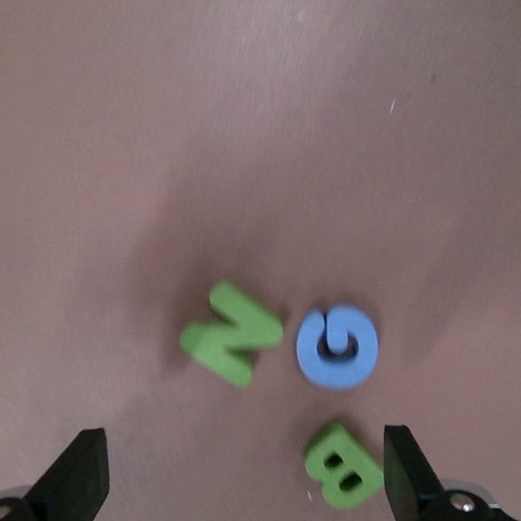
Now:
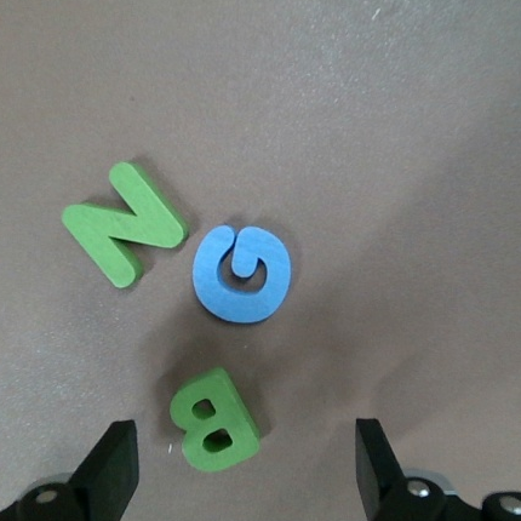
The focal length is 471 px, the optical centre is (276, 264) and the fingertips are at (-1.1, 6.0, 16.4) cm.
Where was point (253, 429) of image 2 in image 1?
[376, 466]
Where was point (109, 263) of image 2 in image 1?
[228, 370]
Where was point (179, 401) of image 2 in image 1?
[312, 460]
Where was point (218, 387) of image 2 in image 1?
[340, 440]
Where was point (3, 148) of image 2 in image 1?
[111, 298]
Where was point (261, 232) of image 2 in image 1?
[345, 311]
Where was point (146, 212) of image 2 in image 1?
[248, 321]
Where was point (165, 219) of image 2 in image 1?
[266, 324]
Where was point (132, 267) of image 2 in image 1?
[247, 368]
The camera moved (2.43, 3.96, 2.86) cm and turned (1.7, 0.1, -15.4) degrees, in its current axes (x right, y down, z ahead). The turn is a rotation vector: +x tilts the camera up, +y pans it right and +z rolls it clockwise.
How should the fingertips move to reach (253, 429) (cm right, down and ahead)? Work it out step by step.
In image 1: (376, 466)
Lens distortion: small
With the camera's turn undone = (376, 466) rotated by (-1.7, -0.1, 15.4) degrees = (317, 502)
Shift in y = 502 - 429 = 73 px
Pixels from centre = 502 - 264 = 238 px
Depth = (focal length * move down - pixels from centre * move ahead) / shift = (471 * 3.96 - 238 * 2.86) / 73 = (1865.16 - 680.68) / 73 = 1184.48 / 73 = 16.2 cm
Right of the camera = (x - centre x) * depth / focal length = (253 - 276) * 16.2 / 471 = -0.8 cm
Down from the camera = (y - centre y) * depth / focal length = (429 - 264) * 16.2 / 471 = 5.7 cm
From the fingertips = (right, down, depth) - fingertips = (-0.8, 5.7, 16.2) - (-1.1, 6.0, 16.4) = (0.3, -0.3, -0.2) cm
Between the fingers? yes
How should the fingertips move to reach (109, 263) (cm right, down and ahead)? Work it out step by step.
In image 1: (228, 370)
Lens distortion: small
With the camera's turn undone = (228, 370) rotated by (-1.7, -0.1, 15.4) degrees = (198, 368)
Shift in y = 368 - 263 = 105 px
Pixels from centre = 368 - 264 = 104 px
Depth = (focal length * move down - pixels from centre * move ahead) / shift = (471 * 3.96 - 104 * 2.86) / 105 = (1865.16 - 297.44) / 105 = 1567.72 / 105 = 14.9 cm
Right of the camera = (x - centre x) * depth / focal length = (109 - 276) * 14.9 / 471 = -5.3 cm
Down from the camera = (y - centre y) * depth / focal length = (263 - 264) * 14.9 / 471 = 0.0 cm
From the fingertips = (right, down, depth) - fingertips = (-5.3, 0.0, 14.9) - (-1.1, 6.0, 16.4) = (-4.2, -6.0, -1.5) cm
Between the fingers? no
